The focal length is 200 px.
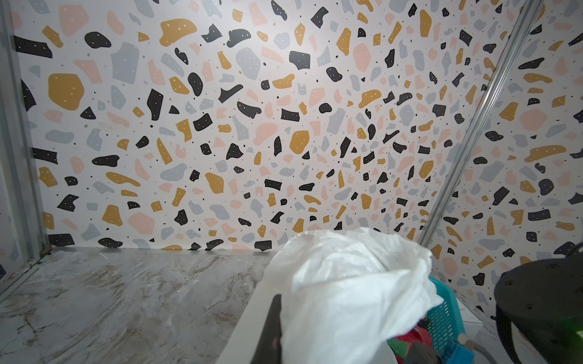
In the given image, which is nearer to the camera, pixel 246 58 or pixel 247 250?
pixel 246 58

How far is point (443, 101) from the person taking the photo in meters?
0.663

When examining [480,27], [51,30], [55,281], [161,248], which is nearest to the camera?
[51,30]

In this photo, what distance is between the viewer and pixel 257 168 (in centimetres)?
56.8

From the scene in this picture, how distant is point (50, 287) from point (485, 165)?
3.928 ft

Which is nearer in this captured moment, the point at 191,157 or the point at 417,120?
the point at 191,157

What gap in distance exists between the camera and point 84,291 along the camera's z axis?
39.5cm

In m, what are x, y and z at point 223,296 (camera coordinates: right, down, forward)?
(-0.143, 0.217, 0.457)

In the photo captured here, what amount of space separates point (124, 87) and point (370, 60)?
594 mm

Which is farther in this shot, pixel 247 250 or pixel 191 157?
pixel 247 250

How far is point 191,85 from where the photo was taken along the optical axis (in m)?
0.457

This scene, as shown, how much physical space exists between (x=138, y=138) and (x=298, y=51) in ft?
1.376

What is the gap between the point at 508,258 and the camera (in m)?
0.628

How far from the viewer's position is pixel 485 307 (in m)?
0.660

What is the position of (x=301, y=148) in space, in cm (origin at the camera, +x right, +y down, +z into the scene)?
(3.9, -11.7, 58.5)

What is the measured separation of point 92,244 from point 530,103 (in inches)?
50.10

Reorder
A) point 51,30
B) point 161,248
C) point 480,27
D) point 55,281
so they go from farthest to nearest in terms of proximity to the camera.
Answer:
point 480,27
point 161,248
point 55,281
point 51,30

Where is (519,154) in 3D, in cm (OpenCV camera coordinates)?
(71.3, -11.1, 63.0)

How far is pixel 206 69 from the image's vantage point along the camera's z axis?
17.90 inches

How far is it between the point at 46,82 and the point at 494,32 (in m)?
1.139

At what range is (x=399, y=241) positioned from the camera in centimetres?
11.7

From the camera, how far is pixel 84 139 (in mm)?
433

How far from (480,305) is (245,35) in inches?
40.06
